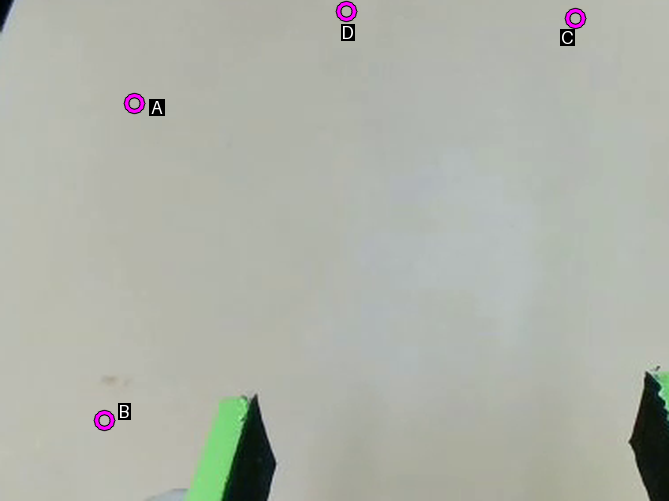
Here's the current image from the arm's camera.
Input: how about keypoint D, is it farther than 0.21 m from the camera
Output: yes
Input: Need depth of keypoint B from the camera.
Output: The depth is 0.376 m.
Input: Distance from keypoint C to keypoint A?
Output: My estimate is 0.291 m.
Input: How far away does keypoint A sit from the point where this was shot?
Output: Around 0.411 m.
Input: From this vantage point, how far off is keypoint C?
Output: 0.367 m.
